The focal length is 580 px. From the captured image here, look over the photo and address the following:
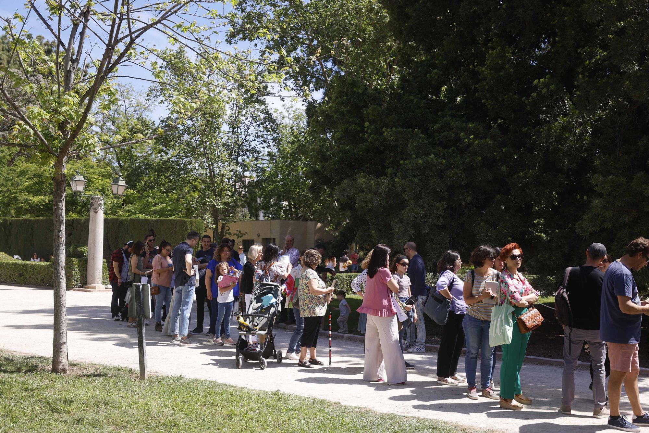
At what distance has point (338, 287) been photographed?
76.5ft

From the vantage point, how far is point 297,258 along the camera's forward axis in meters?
11.4

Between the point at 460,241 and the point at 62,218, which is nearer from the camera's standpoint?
the point at 62,218

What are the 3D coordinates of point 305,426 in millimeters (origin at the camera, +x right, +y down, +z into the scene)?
(-180, 1963, 5398)

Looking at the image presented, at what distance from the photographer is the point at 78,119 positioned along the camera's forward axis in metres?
7.26

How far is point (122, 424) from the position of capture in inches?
211

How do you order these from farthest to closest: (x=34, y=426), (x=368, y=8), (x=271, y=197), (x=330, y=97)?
(x=271, y=197)
(x=368, y=8)
(x=330, y=97)
(x=34, y=426)

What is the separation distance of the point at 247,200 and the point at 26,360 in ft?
83.8

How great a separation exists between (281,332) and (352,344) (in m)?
1.95

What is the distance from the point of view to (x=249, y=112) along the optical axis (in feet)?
106

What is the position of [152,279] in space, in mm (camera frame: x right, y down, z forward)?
(-3506, 1286, 11758)

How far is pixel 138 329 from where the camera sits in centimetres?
738

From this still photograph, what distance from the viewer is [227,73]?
343 inches

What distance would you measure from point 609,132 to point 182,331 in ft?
28.0

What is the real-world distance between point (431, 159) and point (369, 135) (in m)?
2.29

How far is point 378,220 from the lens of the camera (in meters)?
12.9

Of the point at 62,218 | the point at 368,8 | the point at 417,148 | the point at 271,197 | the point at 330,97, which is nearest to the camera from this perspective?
the point at 62,218

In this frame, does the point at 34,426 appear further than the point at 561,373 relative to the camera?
No

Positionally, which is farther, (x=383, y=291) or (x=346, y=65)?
(x=346, y=65)

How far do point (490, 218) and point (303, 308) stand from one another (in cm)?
538

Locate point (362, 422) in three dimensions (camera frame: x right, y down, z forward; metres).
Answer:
(0.37, 1.99, 5.61)

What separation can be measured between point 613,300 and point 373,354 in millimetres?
3230

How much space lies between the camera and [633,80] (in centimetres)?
938
